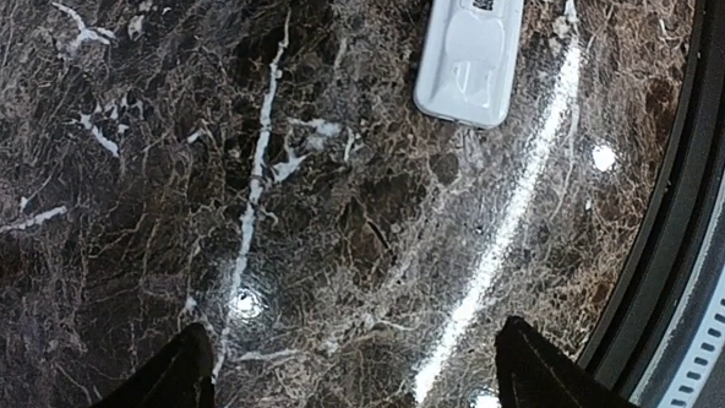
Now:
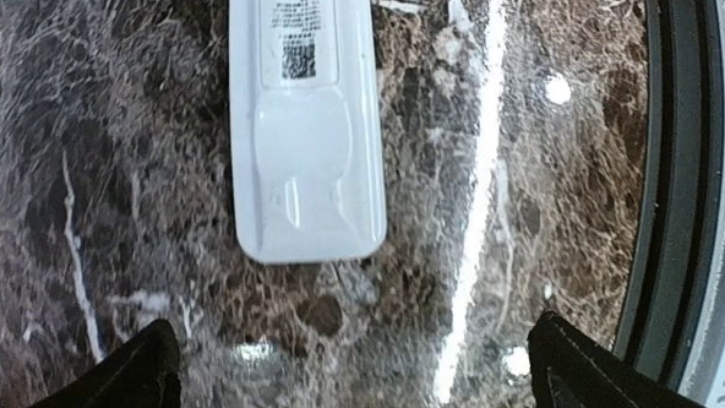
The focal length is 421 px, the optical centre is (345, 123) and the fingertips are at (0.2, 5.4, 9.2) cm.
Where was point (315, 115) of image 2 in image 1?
[485, 32]
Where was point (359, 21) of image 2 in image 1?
out of view
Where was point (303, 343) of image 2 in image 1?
[425, 185]
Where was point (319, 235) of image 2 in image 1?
[471, 101]
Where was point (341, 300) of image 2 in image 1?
[460, 160]
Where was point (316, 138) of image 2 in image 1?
[484, 44]
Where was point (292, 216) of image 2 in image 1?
[460, 82]
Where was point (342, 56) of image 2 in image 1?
[507, 6]
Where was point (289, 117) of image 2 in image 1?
[471, 27]
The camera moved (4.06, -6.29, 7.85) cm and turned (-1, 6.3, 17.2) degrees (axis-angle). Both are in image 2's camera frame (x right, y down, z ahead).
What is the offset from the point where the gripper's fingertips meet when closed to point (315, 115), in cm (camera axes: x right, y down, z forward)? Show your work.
Same point in image 1: (485, 32)
Lens distortion: too large to triangulate
Estimated depth ~ 12.7 cm
Right of the camera = (x - centre x) * depth / focal length = (315 - 345) * 12.7 / 421 = -0.9 cm
Down from the camera = (y - centre y) * depth / focal length = (115 - 123) * 12.7 / 421 = -0.2 cm
From the fingertips = (right, down, depth) - fingertips = (-0.9, -0.2, 12.7) - (0.2, 5.4, 9.2) = (-1.1, -5.6, 3.5) cm
Between the fingers? no
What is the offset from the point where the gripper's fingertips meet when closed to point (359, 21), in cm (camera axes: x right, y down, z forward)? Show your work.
Same point in image 1: out of view, so can't triangulate
Estimated depth ~ 13.3 cm
Right of the camera = (x - centre x) * depth / focal length = (359 - 345) * 13.3 / 421 = 0.4 cm
Down from the camera = (y - centre y) * depth / focal length = (21 - 123) * 13.3 / 421 = -3.2 cm
From the fingertips = (right, down, depth) - fingertips = (0.4, -3.2, 13.3) - (0.2, 5.4, 9.2) = (0.2, -8.6, 4.1) cm
Between the fingers? no
